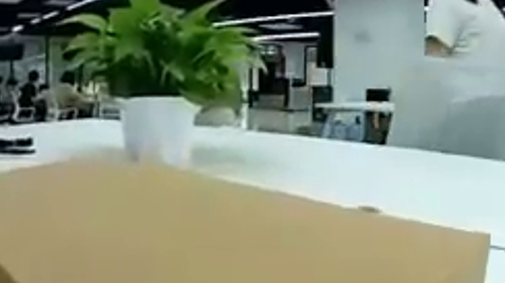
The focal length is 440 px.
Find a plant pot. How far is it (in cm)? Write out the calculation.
Pixel: (156, 122)
Edge pixels: (123, 132), (191, 132)
Span in the image = 191 - 123 = 68 px
Actual span: about 13.2 cm
Distance = focal length * actual span / span in the image = 440 * 13.2 / 68 = 85.4 cm
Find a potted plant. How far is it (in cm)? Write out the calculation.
Pixel: (164, 60)
Edge pixels: (117, 96), (245, 33)
Span in the image = sqrt((245 - 117)^2 + (96 - 33)^2) = 143 px
Actual span: about 26.8 cm
Distance = focal length * actual span / span in the image = 440 * 26.8 / 143 = 82.5 cm
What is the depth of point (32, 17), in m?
5.384
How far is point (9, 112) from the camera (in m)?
5.047
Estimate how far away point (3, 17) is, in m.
5.225
